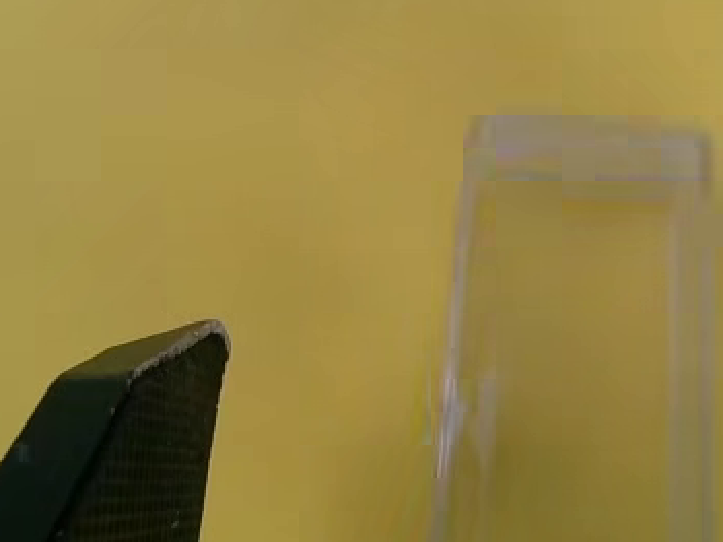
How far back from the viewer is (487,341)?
0.125m

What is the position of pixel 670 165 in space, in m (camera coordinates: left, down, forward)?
(-0.052, -0.018, 0.133)

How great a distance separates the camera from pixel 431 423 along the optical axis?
0.119 metres

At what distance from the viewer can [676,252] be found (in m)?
0.126

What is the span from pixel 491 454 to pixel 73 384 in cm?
6.3

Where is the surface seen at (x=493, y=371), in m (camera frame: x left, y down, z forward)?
(-0.020, 0.015, 0.123)

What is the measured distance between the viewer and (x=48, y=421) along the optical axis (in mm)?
70

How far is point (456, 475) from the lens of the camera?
0.115m

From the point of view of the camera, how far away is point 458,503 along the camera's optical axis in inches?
4.42

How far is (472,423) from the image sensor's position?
0.119 metres

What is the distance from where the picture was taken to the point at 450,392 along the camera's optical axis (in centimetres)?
12.2

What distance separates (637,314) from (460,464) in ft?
0.120

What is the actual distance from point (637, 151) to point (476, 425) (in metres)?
0.055

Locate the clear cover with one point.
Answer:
(575, 446)

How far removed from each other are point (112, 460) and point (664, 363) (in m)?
0.082
